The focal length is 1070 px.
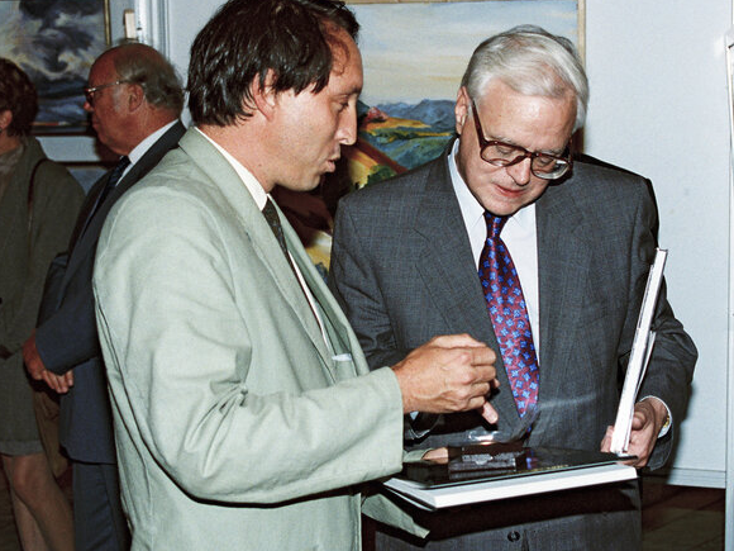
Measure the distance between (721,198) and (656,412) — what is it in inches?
90.2

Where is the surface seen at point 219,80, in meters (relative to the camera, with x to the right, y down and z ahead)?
(-0.25, -0.33, 1.82)

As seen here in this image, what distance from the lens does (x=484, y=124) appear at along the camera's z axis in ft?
7.58

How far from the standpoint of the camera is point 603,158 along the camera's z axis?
14.5ft

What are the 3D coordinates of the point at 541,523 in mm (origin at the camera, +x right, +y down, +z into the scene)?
(370, 528, 2254)

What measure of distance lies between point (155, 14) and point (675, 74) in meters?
2.18

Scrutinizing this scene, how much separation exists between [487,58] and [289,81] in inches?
25.9

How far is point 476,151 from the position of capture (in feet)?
7.67

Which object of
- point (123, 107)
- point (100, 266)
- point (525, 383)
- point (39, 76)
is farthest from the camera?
point (39, 76)

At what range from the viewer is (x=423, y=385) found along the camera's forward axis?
66.8 inches

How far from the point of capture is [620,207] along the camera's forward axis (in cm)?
243

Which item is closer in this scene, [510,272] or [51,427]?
[510,272]

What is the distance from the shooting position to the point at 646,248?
243 centimetres

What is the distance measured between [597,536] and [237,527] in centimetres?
95

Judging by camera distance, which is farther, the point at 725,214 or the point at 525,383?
the point at 725,214

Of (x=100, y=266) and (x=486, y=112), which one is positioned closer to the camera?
(x=100, y=266)

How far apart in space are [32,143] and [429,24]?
5.78 feet

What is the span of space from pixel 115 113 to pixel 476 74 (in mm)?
1892

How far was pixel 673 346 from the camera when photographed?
246 centimetres

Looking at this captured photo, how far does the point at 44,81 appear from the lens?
668 centimetres

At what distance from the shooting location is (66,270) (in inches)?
142

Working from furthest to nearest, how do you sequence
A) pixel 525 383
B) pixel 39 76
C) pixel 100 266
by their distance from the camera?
pixel 39 76 > pixel 525 383 > pixel 100 266

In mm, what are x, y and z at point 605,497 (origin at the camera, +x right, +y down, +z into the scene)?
(533, 495, 2361)
